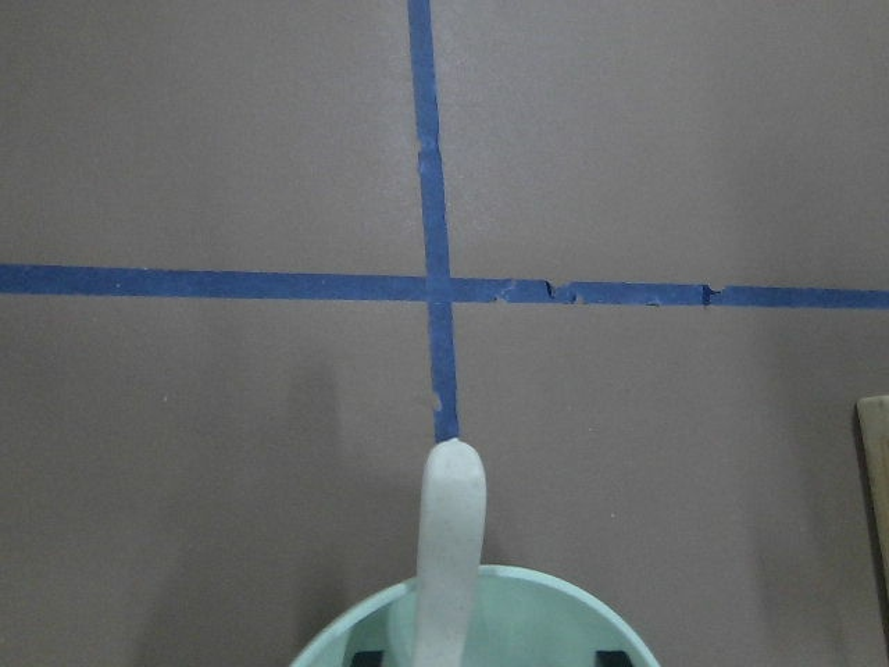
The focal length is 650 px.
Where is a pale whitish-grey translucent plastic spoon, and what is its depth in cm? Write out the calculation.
Pixel: (452, 503)
Edges: (419, 552), (480, 555)
Size in the image = √((480 − 419)² + (555 − 552)²) = 61 px
Physical size ≈ 1.6 cm
Distance from the camera = focal length × physical size / size in the image = 650 × 1.6 / 61 = 17.0 cm
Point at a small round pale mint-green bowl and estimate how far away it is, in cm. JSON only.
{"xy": [535, 619], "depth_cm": 20.2}
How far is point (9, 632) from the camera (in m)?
0.19
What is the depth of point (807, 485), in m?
0.29
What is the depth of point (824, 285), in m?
0.31
